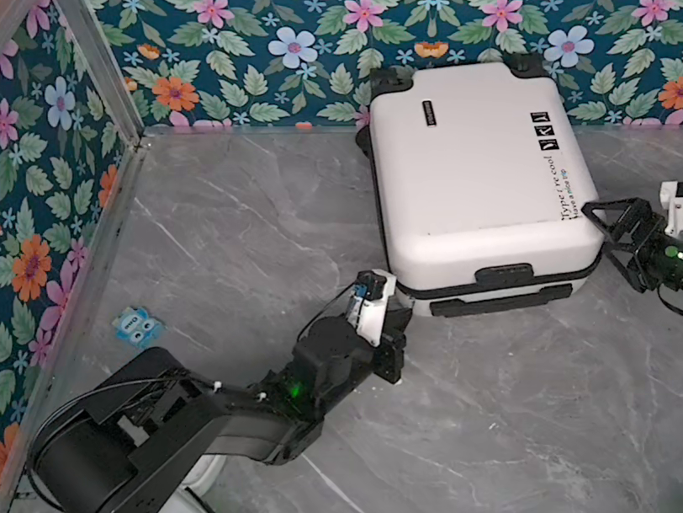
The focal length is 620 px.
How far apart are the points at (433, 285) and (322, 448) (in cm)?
27.1
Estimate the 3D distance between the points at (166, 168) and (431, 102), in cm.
55.0
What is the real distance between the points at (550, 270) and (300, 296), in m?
0.395
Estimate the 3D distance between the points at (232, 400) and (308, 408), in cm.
16.4
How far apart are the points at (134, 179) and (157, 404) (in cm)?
75.4
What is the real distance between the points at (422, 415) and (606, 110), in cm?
70.7
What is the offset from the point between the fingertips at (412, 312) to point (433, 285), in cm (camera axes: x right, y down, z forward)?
2.9, -4.2, -1.4
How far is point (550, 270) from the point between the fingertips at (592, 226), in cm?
8.7
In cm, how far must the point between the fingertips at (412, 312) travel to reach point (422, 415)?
14.7
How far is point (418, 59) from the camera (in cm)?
113.5
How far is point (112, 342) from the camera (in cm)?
94.3
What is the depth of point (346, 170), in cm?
116.6
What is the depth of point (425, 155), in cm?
91.4
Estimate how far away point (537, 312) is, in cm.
97.1
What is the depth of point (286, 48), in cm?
111.0
